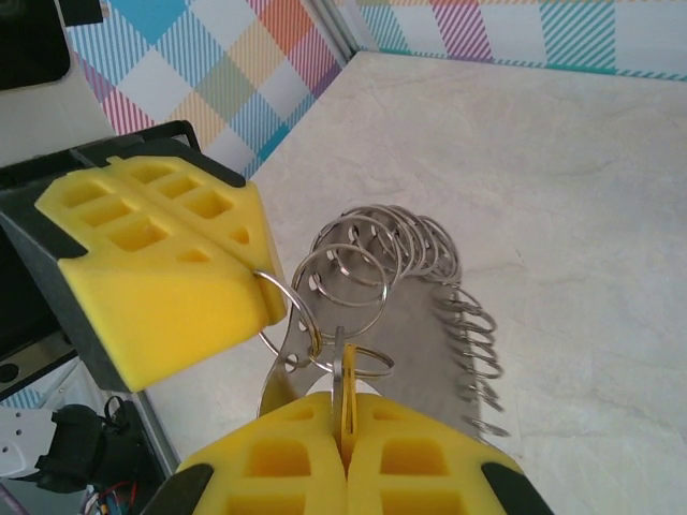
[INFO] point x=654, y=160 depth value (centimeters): 42.4
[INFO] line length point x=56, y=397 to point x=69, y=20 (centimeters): 83.5
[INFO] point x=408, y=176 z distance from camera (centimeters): 58.9
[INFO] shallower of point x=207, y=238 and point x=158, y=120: point x=207, y=238
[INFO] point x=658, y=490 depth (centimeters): 30.4
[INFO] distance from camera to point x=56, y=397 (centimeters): 75.9
